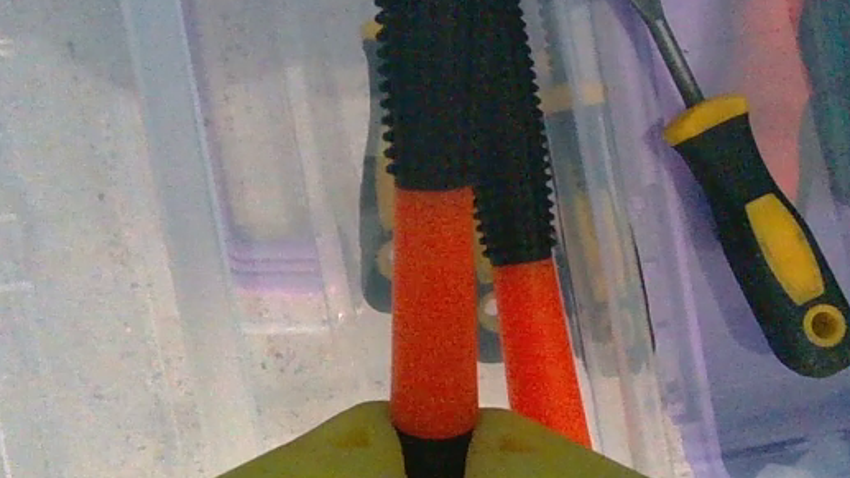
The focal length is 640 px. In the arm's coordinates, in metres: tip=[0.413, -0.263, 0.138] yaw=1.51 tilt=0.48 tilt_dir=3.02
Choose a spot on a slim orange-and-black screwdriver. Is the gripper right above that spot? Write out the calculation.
Slim orange-and-black screwdriver: at (431, 147)
Spot straight below the gripper: (436, 445)
Error right in the image ≈ -0.001 m
Error up in the image ≈ 0.041 m
Image right, in the arm's axes = (cos(yaw), sin(yaw)) = (cos(1.51), sin(1.51)) = (0.061, 0.998)
Image up, in the arm's axes = (-sin(yaw), cos(yaw)) = (-0.998, 0.061)
Move = error right * image right + error up * image up = -0.001 * (0.061, 0.998) + 0.041 * (-0.998, 0.061) = (-0.041, 0.002) m
New position = tip + move = (0.413, -0.263) + (-0.041, 0.002) = (0.372, -0.261) m
Distance to move = sqrt((-0.041)^2 + 0.002^2) = 0.041 m
Lined up (within 0.02 m)? 0.041 >= 0.02, so no
